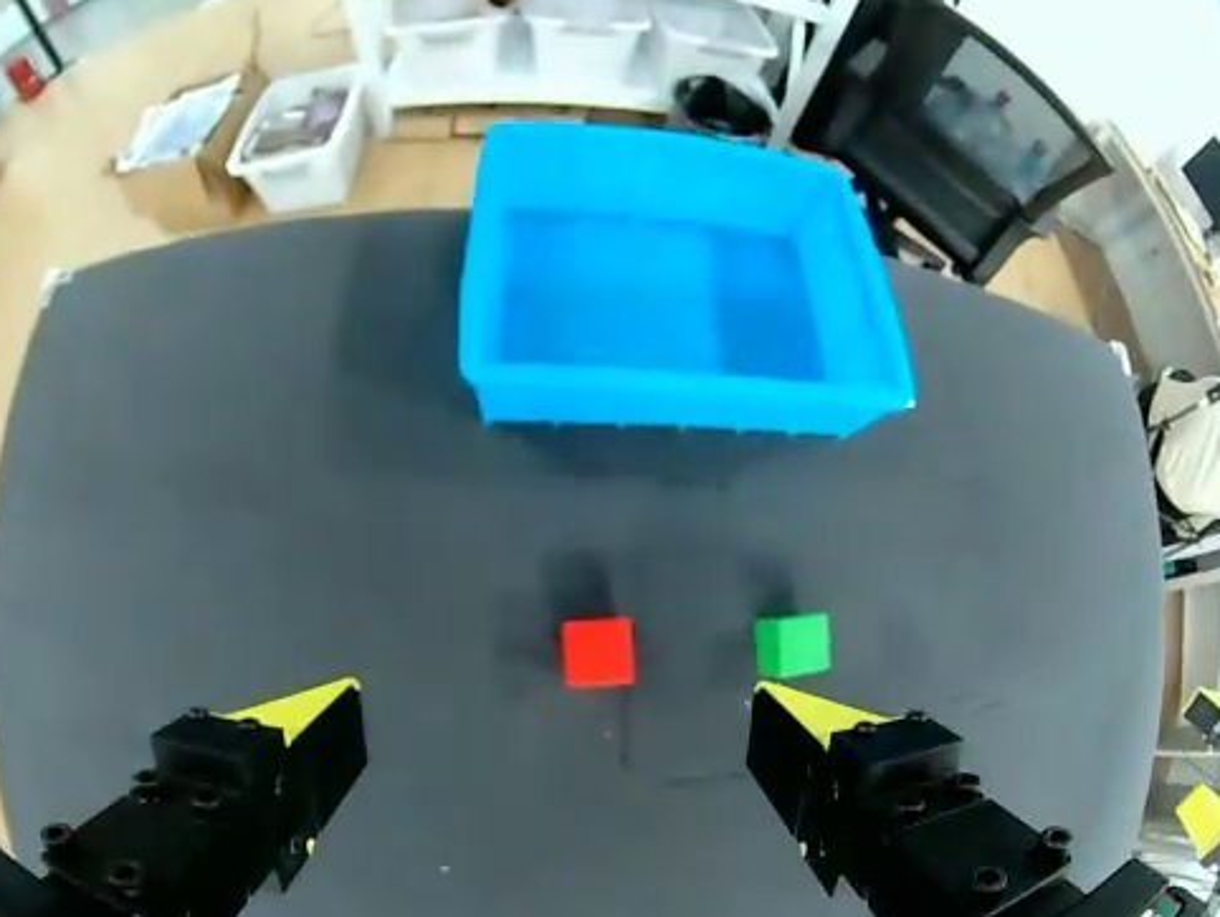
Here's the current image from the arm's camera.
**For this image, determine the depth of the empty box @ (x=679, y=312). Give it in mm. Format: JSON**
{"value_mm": 306}

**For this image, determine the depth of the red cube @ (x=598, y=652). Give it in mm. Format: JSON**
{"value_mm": 234}

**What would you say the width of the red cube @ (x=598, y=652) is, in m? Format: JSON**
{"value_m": 0.032}

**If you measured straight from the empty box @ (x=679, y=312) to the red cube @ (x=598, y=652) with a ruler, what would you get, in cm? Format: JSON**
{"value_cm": 20.3}

